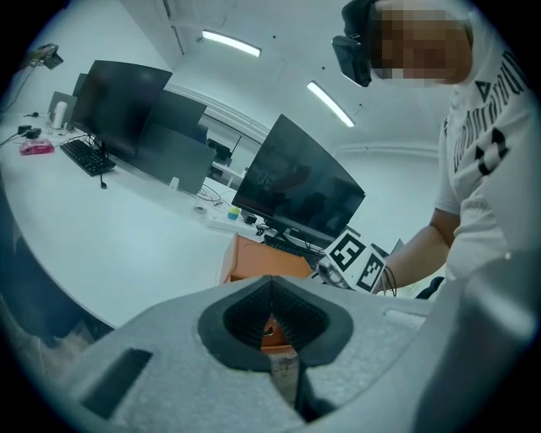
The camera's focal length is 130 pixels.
Query: Find any container and give the pixel.
Result: <262, 259>
Query: how far away is the spot at <275, 96> from the camera in this shot
Measure in centimeters. Digits only.
Result: 259.8
Query: Farther one, the spot at <364, 216> or the spot at <185, 263>?
Result: spot at <364, 216>
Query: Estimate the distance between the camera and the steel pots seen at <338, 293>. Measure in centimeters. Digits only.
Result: not in frame
